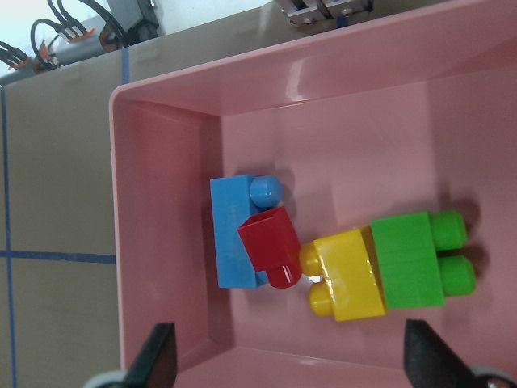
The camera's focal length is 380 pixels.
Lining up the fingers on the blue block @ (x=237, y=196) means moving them 3.1 cm left and 3.9 cm up.
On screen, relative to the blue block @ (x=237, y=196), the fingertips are lower.
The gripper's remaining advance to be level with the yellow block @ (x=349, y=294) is 11.1 cm.
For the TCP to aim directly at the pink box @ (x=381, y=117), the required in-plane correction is 8.3 cm right and 10.2 cm up.
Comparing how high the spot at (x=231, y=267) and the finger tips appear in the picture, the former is higher.
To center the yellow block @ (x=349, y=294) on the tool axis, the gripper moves 5.3 cm right and 2.8 cm down.
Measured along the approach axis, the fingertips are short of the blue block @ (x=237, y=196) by 16.0 cm.
